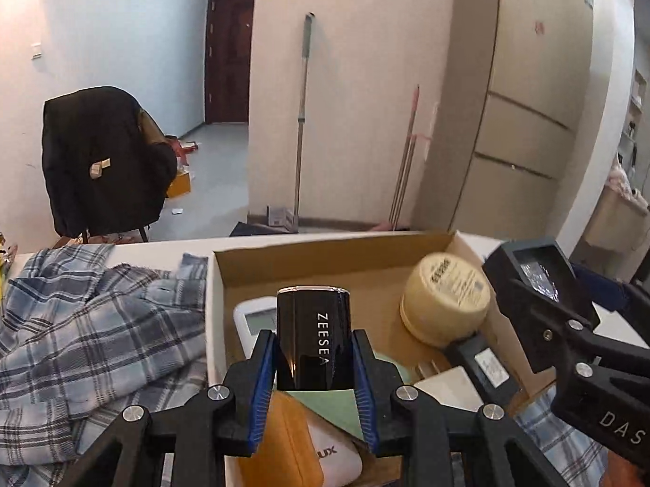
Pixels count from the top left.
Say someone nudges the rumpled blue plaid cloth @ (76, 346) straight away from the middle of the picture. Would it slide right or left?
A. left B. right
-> A.
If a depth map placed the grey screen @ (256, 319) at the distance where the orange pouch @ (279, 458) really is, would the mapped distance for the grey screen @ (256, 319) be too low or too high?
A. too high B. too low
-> B.
